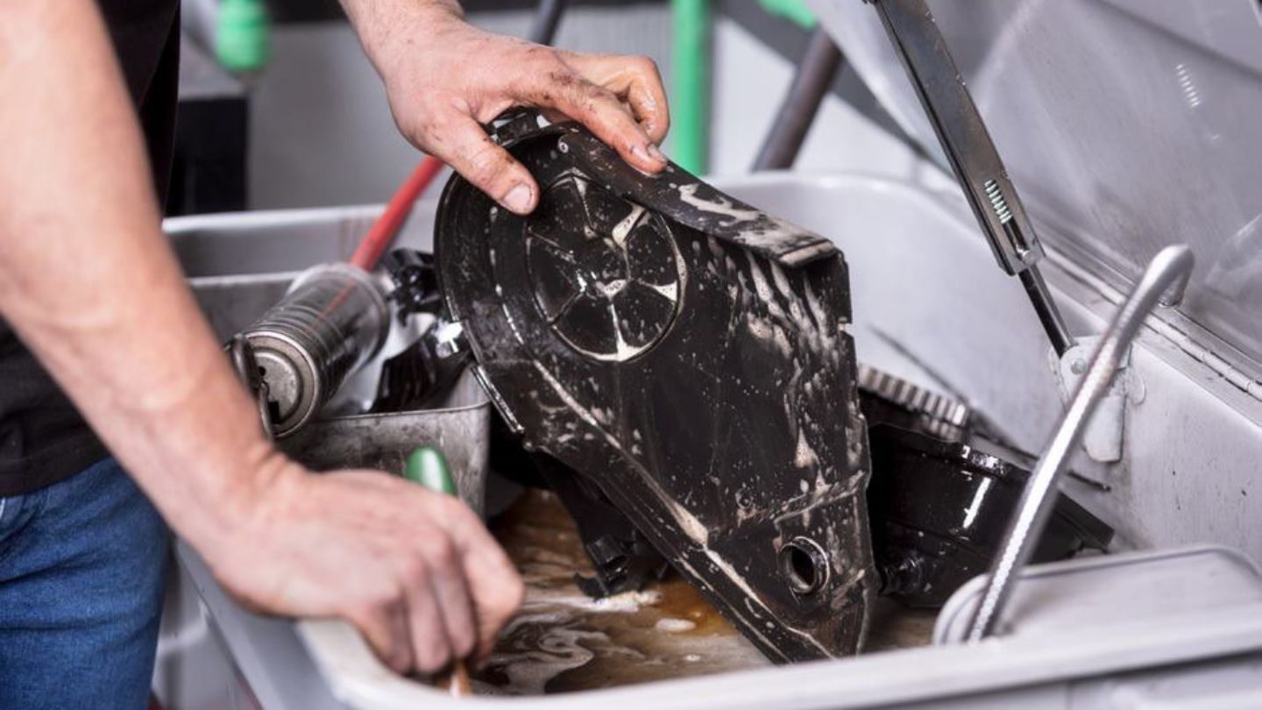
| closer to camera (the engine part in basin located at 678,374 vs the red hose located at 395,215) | the engine part in basin |
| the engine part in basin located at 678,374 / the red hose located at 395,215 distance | 0.5 meters |
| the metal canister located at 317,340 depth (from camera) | 1.6 meters |
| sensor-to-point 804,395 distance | 1.5 meters |
